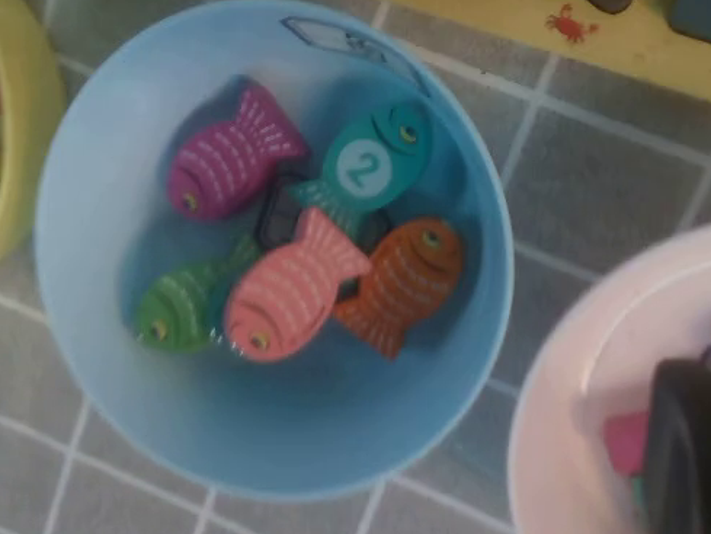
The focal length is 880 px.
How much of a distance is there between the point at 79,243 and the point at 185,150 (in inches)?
1.59

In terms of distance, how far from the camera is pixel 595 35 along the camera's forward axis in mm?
231

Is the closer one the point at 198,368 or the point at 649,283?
the point at 649,283

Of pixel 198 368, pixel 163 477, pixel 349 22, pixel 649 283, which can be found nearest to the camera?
pixel 349 22

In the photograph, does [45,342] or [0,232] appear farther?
[45,342]

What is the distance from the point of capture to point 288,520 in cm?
28.1

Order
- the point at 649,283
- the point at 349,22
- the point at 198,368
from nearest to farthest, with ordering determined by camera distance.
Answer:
the point at 349,22, the point at 649,283, the point at 198,368

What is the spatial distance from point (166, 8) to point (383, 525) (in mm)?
171

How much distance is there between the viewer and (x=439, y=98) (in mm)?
211

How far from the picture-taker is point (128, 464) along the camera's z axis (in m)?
0.291

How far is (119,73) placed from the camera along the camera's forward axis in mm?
227

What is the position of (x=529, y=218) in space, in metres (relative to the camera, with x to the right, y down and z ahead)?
(0.049, -0.014, 0.246)

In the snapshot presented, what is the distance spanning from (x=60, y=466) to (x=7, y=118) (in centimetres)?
12.4

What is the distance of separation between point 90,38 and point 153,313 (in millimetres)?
89

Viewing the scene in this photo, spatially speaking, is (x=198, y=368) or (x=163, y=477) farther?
(x=163, y=477)

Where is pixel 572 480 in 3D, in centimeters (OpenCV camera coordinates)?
(5.9, 5.9, 24.1)

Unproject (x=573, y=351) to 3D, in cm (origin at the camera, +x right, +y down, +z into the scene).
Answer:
(5.8, 2.3, 23.4)

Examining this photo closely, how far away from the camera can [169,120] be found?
25.3 centimetres

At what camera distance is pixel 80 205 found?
9.46 inches

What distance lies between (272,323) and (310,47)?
0.250 ft

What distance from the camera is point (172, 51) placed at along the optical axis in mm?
229

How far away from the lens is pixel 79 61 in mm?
275

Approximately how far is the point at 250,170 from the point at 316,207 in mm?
25
